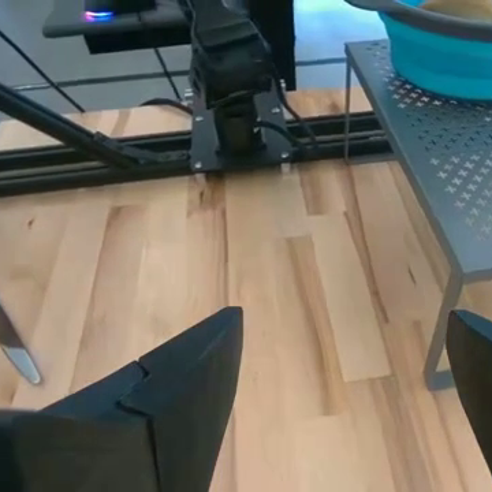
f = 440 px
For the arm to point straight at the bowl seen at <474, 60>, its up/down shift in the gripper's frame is 3 inches up.
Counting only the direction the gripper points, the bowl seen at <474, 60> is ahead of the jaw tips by 10 inches.
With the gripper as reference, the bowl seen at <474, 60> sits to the right.
